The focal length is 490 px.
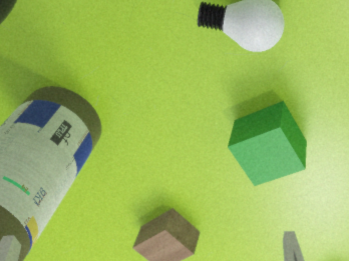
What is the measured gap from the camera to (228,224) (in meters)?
0.315

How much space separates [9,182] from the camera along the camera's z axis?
22.4cm

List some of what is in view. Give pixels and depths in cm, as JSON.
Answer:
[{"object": "bulb", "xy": [246, 22], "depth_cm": 20.8}, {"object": "block", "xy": [268, 144], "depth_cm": 23.9}]

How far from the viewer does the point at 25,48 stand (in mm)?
273

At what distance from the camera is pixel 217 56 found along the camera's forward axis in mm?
246

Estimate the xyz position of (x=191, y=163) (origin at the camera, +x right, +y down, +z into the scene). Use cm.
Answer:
(1.0, 2.0, 29.2)

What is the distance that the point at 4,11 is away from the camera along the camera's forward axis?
0.660 feet

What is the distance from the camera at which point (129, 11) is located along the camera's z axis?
245 mm

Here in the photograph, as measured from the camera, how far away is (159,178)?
306 millimetres

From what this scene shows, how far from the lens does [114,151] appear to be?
0.990 feet
